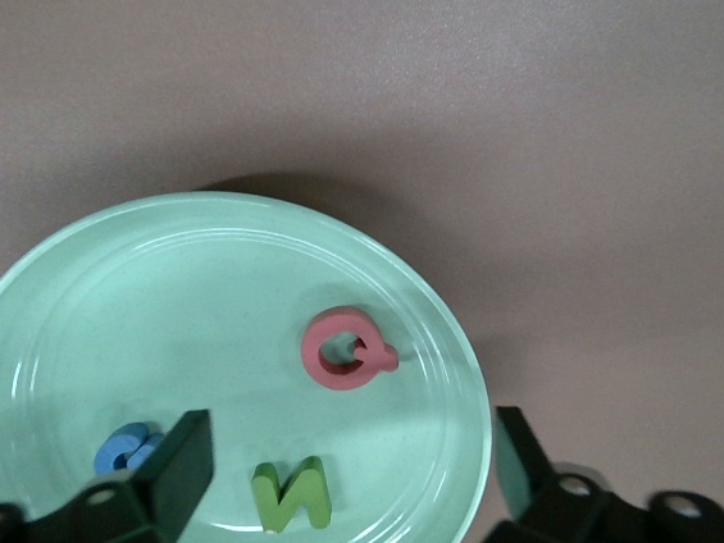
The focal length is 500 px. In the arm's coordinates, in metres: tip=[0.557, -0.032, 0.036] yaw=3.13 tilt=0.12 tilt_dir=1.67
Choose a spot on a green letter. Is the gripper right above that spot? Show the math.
Green letter: at (304, 488)
Going straight down, the gripper lands at: (356, 369)
Offset right in the image ≈ -0.023 m
Offset up in the image ≈ -0.055 m
Image right, in the arm's axes = (cos(yaw), sin(yaw)) = (cos(3.13), sin(3.13)) = (-1.000, 0.012)
Image up, in the arm's axes = (-sin(yaw), cos(yaw)) = (-0.012, -1.000)
Move = offset right × image right + offset up × image up = -0.023 × (-1.000, 0.012) + (-0.055) × (-0.012, -1.000) = (0.024, 0.055) m
Target = tip + move = (0.557, -0.032) + (0.024, 0.055) = (0.581, 0.023) m
Distance to move = √(0.024² + 0.055²) = 0.060 m
Lined up (within 0.02 m)? 0.060 ≥ 0.02, so no
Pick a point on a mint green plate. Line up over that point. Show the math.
Mint green plate: at (171, 305)
Going straight down, the gripper lands at: (356, 369)
Offset right in the image ≈ -0.071 m
Offset up in the image ≈ 0.026 m
Image right, in the arm's axes = (cos(yaw), sin(yaw)) = (cos(3.13), sin(3.13)) = (-1.000, 0.012)
Image up, in the arm's axes = (-sin(yaw), cos(yaw)) = (-0.012, -1.000)
Move = offset right × image right + offset up × image up = -0.071 × (-1.000, 0.012) + 0.026 × (-0.012, -1.000) = (0.071, -0.027) m
Target = tip + move = (0.557, -0.032) + (0.071, -0.027) = (0.628, -0.059) m
Distance to move = √(0.071² + (-0.027)²) = 0.076 m
Lined up already (within 0.02 m)? 0.076 ≥ 0.02, so no
